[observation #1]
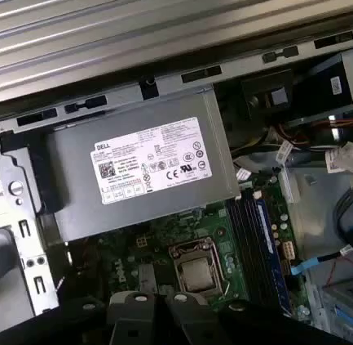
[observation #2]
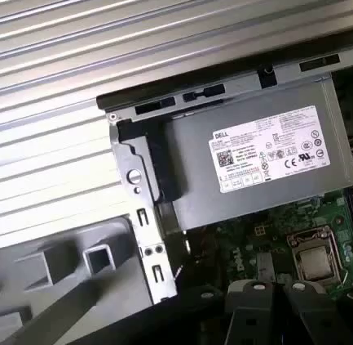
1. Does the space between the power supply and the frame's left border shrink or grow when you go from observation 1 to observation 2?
Grow
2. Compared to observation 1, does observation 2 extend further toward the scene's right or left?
Left
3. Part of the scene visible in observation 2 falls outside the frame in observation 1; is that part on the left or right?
Left
